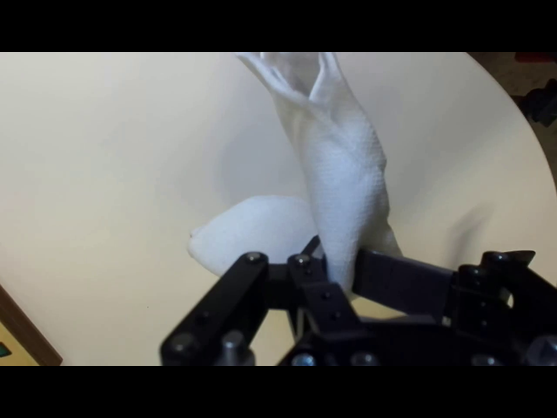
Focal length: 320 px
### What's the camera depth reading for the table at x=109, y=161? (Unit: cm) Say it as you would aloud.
thirty-two centimetres

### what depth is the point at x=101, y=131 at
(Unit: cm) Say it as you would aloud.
thirty-one centimetres

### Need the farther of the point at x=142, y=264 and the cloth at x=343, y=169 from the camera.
the point at x=142, y=264

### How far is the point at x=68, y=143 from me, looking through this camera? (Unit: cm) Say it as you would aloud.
thirty-one centimetres

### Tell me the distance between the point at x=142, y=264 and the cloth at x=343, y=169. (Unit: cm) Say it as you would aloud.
thirty-one centimetres

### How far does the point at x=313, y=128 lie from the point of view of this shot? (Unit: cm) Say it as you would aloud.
fourteen centimetres

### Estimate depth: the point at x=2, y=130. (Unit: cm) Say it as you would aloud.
thirty centimetres

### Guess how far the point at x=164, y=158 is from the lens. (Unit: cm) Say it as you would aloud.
thirty-two centimetres

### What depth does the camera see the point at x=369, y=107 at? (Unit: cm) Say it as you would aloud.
thirty-two centimetres

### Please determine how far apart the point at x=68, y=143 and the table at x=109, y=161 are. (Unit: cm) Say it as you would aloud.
four centimetres

